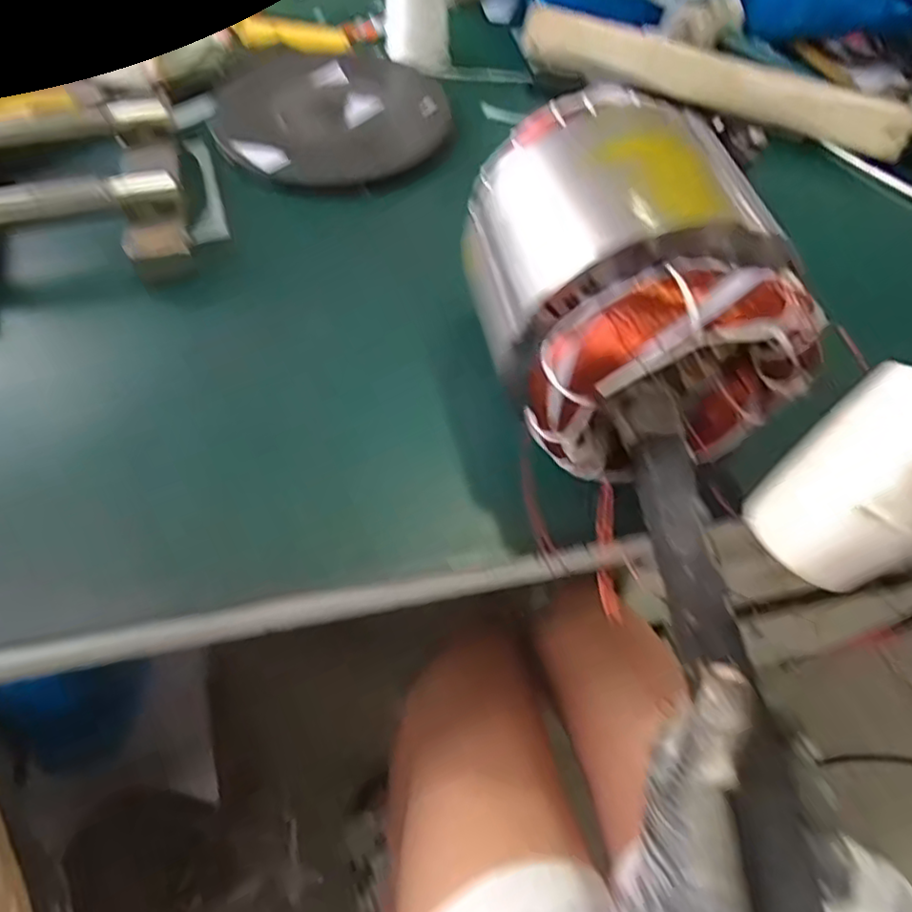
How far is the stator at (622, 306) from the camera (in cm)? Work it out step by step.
Edge pixels: (535, 109), (724, 455)
Real span ≈ 20.2 cm
Span in the image = √((724 - 535)² + (455 - 109)²) = 394 px
Focal length ≈ 650 px
Depth = focal length · real span / span in the image = 650 · 20.2 / 394 = 33.3 cm
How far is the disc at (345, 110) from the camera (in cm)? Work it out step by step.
Edge pixels: (208, 121), (451, 126)
Real span ≈ 20.8 cm
Span in the image = √((451 - 208)² + (126 - 121)²) = 243 px
Depth = focal length · real span / span in the image = 650 · 20.8 / 243 = 55.6 cm
